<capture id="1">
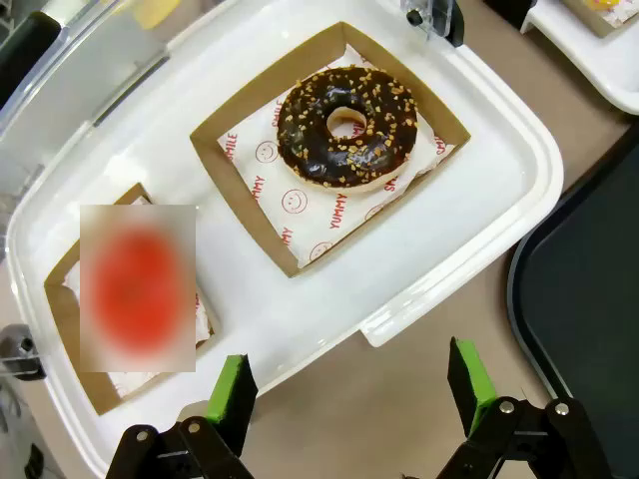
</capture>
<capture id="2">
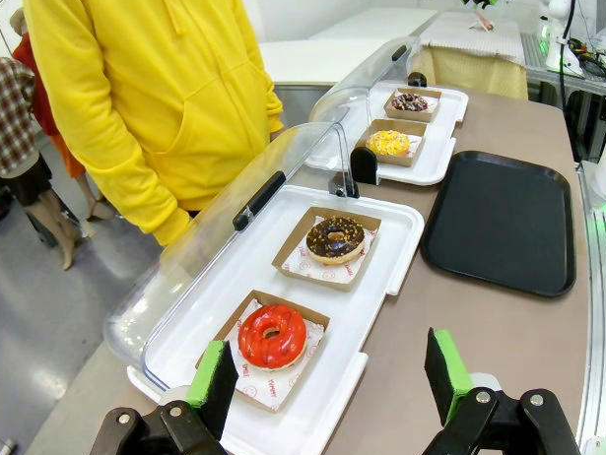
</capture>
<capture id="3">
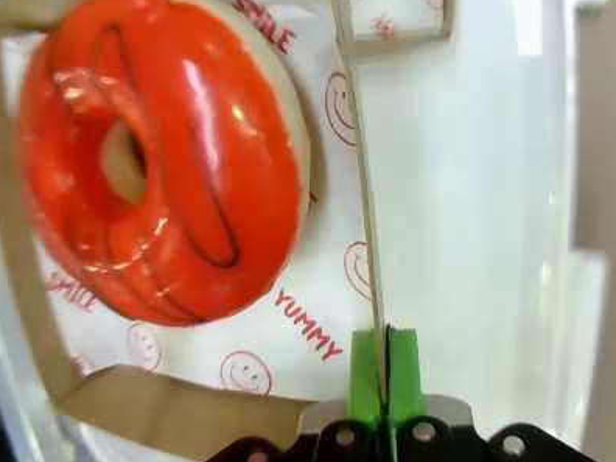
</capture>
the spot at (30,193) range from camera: 5.6 in
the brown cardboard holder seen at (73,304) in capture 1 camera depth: 10.7 in
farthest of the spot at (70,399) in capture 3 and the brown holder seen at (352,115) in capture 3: the spot at (70,399) in capture 3
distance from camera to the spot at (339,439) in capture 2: 14.3 in
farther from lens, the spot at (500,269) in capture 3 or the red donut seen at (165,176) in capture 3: the spot at (500,269) in capture 3
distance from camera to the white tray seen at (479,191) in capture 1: 8.8 in
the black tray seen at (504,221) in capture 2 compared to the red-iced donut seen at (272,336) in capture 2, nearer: the red-iced donut
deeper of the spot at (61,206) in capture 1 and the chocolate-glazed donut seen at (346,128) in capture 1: the spot at (61,206) in capture 1
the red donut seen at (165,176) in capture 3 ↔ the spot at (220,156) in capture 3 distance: 0.6 in
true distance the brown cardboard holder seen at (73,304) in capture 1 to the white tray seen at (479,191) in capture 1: 13.6 in
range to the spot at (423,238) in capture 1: 9.0 in
